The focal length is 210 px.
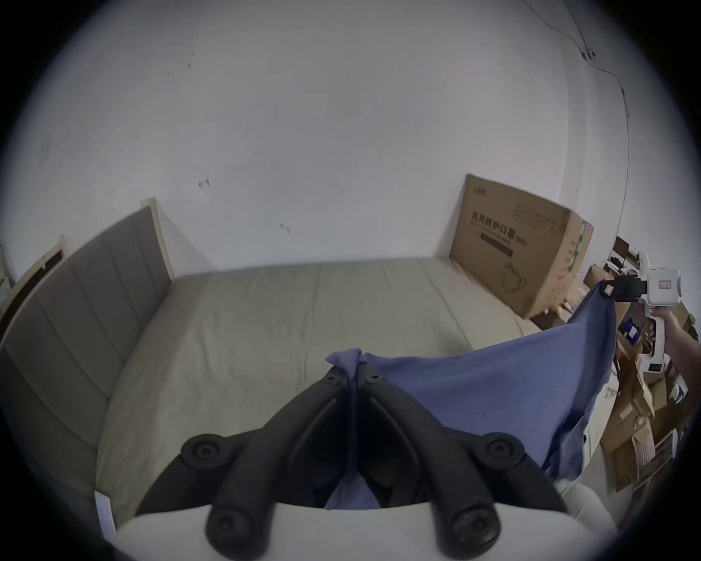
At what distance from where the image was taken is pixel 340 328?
0.595 m

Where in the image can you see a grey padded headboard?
[76,304]

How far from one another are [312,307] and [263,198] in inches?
18.88

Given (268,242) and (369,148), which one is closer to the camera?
(369,148)

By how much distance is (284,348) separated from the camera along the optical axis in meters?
0.513

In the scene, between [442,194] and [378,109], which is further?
[442,194]

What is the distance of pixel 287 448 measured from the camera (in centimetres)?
4.8

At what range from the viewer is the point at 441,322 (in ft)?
2.117

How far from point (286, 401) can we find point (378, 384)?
15.78 inches

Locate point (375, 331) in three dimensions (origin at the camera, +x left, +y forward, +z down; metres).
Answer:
(-0.072, 0.596, 0.146)

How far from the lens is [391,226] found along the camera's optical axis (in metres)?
0.967

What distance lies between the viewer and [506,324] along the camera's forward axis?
645mm

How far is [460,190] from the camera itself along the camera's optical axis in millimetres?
949

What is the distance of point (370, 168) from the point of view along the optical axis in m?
0.792

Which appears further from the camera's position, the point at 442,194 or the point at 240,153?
the point at 442,194

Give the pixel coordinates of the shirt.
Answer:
(493, 387)

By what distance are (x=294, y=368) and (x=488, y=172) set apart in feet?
4.398

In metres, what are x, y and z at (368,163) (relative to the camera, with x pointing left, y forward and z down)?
(-0.074, 0.777, -0.495)

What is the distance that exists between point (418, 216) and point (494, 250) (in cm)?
41.4
